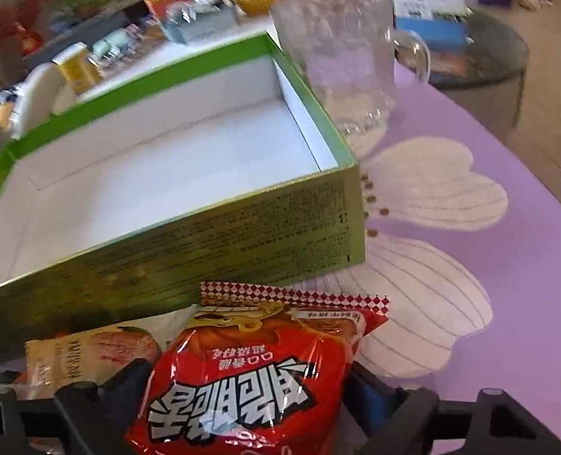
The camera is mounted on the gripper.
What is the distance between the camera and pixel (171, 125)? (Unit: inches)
12.9 inches

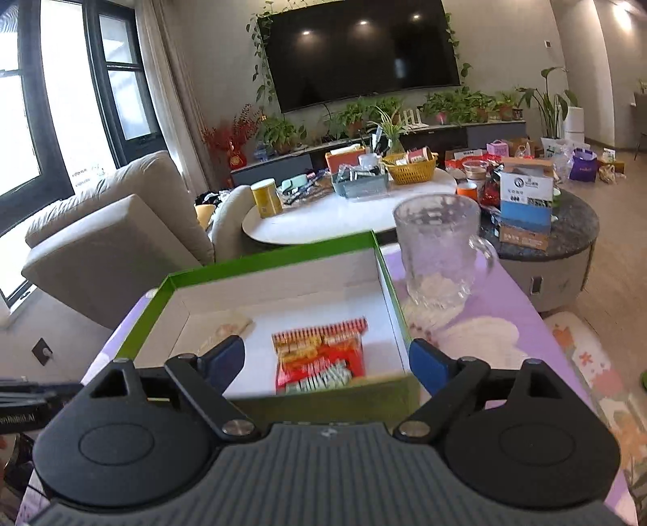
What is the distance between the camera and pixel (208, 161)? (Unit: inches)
90.0 inches

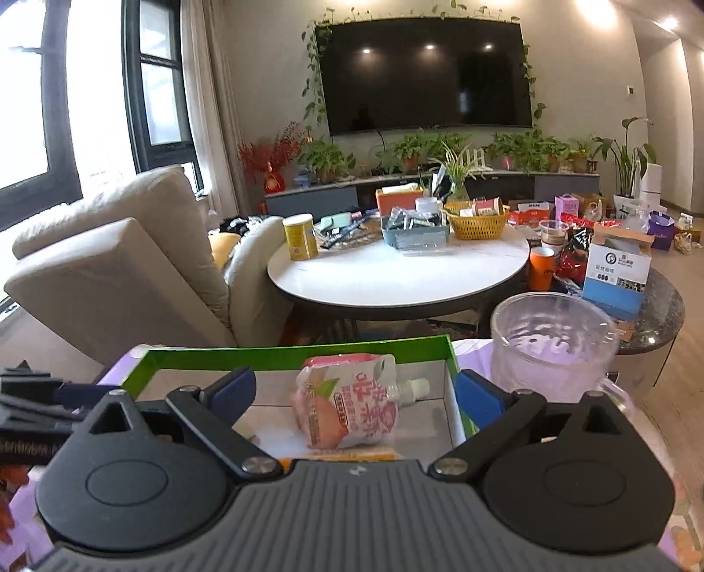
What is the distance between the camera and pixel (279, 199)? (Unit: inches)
88.2 inches

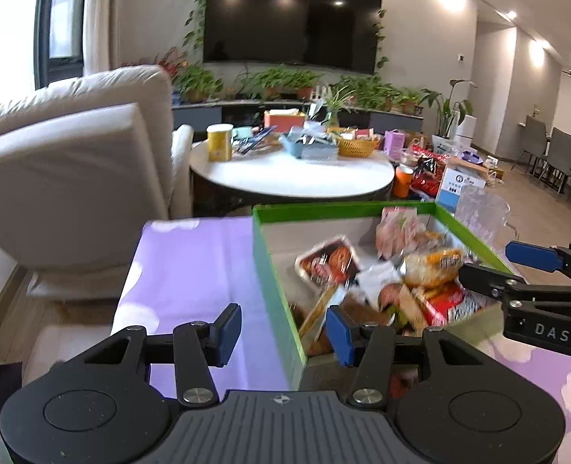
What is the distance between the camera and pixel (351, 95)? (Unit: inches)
95.4 inches

